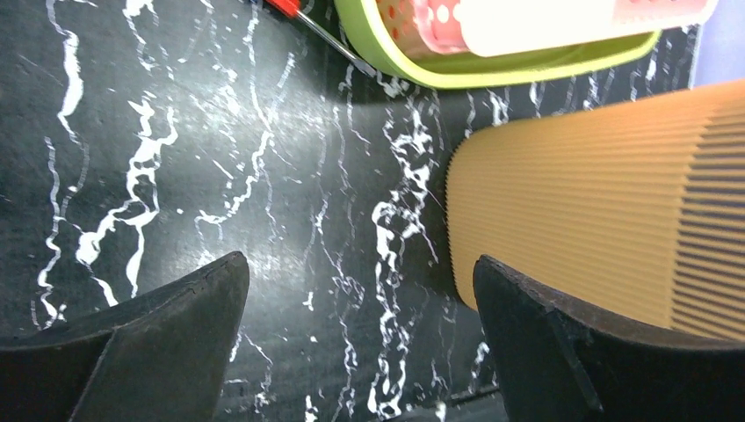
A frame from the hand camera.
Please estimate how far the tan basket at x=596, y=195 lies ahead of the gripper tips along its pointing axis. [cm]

7.5

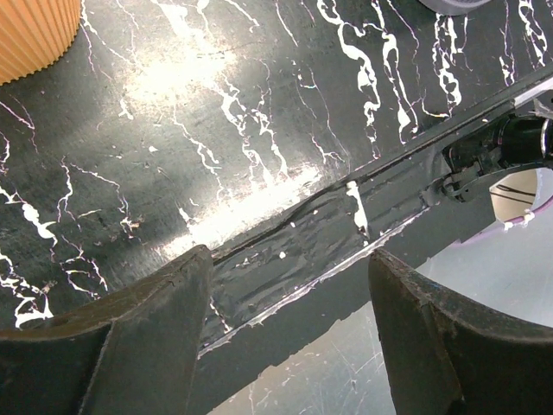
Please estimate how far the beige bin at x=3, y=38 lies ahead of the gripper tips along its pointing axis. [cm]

10.0

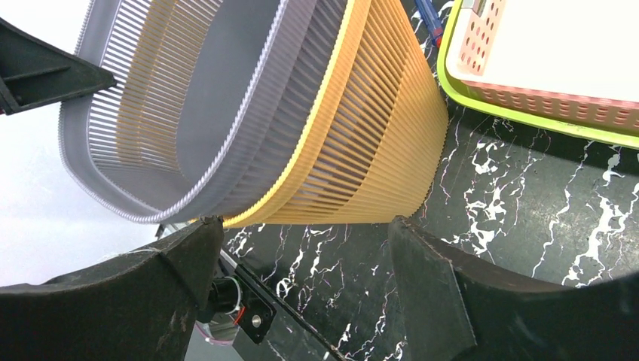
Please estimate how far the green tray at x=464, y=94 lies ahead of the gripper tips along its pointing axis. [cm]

21.6

